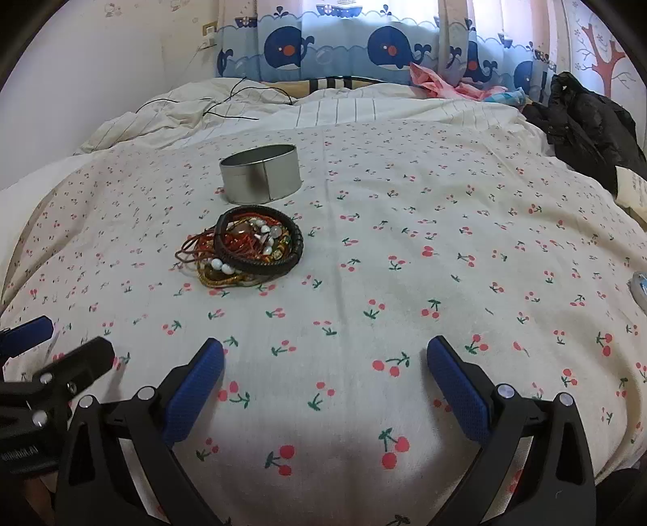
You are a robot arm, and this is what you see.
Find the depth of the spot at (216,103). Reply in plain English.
19 inches from the camera.

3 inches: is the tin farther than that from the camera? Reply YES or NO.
YES

